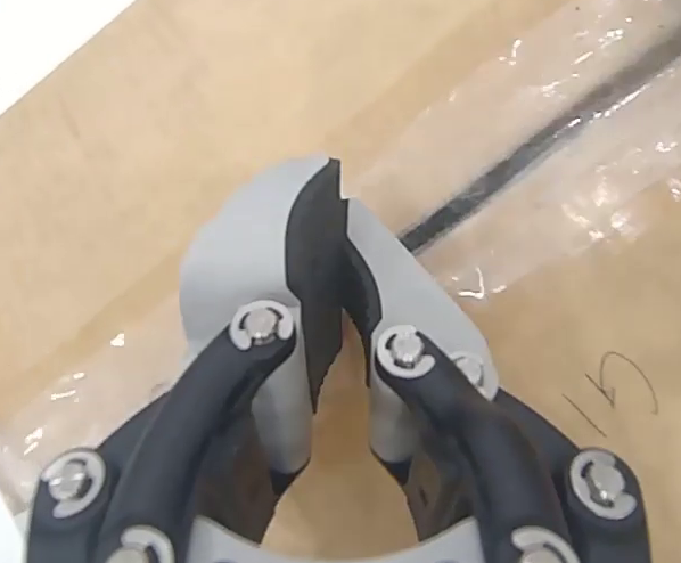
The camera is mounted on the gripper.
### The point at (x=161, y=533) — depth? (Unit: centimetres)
6.9 centimetres

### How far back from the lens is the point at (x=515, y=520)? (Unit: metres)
0.068 metres

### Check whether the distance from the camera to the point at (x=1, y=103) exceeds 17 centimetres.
yes

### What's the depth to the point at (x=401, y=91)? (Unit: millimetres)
145 millimetres

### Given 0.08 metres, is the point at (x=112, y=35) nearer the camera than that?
no

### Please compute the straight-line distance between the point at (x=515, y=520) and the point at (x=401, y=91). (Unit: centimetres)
11.1 centimetres

